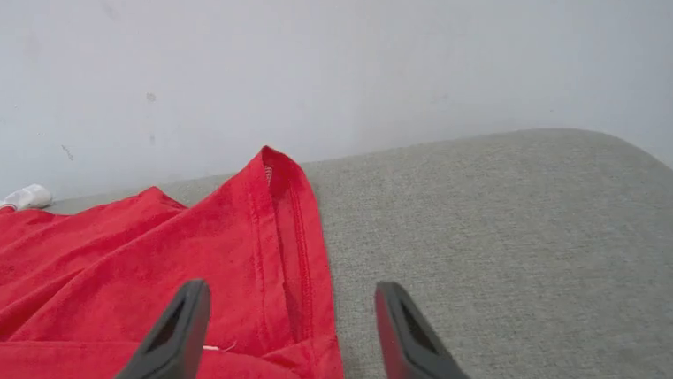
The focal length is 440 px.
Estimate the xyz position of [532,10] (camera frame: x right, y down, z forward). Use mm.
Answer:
(188, -172, 460)

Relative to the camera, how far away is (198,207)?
30.4cm

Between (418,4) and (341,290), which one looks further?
(418,4)

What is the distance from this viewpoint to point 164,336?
0.084 metres

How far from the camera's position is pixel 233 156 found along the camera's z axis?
1.721 ft

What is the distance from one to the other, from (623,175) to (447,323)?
21.2 cm

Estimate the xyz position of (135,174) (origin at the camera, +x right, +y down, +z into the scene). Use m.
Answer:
(-0.251, -0.020, 0.529)

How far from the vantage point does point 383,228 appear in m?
0.294

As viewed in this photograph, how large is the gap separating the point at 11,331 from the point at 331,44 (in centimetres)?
37.3

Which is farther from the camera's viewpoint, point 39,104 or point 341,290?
point 39,104

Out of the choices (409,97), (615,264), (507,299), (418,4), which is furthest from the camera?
(409,97)

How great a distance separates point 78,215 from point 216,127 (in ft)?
0.691

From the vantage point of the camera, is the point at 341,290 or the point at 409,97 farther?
the point at 409,97

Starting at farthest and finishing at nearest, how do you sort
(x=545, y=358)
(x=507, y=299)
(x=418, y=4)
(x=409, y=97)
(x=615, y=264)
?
(x=409, y=97)
(x=418, y=4)
(x=615, y=264)
(x=507, y=299)
(x=545, y=358)

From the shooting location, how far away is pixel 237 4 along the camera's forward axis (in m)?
0.431

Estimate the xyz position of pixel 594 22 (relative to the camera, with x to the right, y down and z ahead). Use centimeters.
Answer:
(25.3, -16.4, 47.2)

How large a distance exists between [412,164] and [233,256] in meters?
0.181

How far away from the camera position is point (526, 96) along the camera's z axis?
0.512m

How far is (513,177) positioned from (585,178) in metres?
0.051

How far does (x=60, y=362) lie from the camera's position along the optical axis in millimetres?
200

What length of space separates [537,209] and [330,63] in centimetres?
26.0

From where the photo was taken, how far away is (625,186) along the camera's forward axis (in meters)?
0.331

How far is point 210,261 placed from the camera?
0.877 feet
